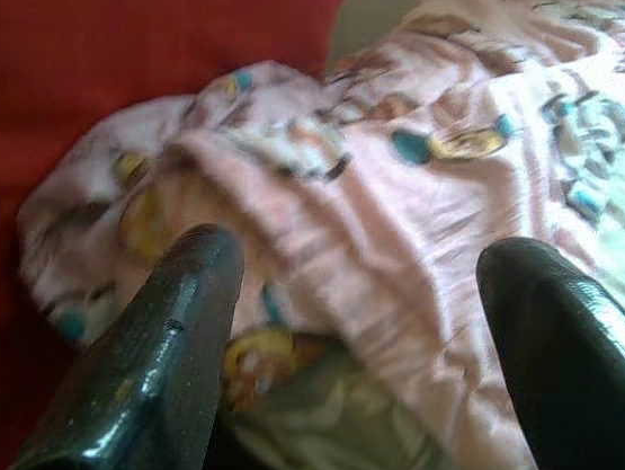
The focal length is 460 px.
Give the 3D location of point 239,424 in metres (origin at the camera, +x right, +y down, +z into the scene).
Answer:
(-0.072, 0.186, 0.447)

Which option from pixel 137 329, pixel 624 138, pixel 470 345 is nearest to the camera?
pixel 137 329

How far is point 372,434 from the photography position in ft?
1.15

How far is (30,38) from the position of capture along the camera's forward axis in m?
0.34

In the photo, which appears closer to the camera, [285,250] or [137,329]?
[137,329]

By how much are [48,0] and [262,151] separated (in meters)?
0.19

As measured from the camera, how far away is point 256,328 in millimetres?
321

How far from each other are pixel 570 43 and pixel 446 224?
2.005 feet

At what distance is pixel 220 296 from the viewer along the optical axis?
86mm

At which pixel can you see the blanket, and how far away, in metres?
(414, 187), 0.410 metres

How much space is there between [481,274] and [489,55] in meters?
0.75

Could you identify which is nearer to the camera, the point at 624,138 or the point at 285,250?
the point at 285,250

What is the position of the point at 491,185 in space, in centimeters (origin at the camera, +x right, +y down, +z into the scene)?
(16.4, -4.5, 40.8)

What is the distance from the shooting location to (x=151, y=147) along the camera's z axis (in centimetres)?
43.9

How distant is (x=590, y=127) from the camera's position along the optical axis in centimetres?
49.8

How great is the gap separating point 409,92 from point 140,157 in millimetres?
374

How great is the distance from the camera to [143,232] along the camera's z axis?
14.57 inches

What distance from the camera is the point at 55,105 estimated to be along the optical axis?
399 millimetres
